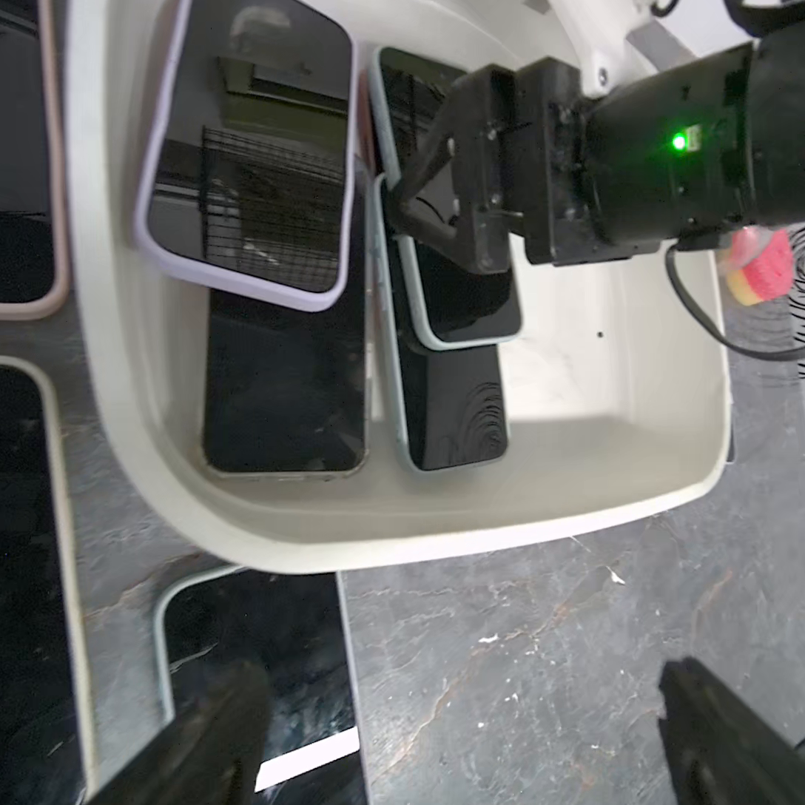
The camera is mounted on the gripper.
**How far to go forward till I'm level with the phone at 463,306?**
0.194 m

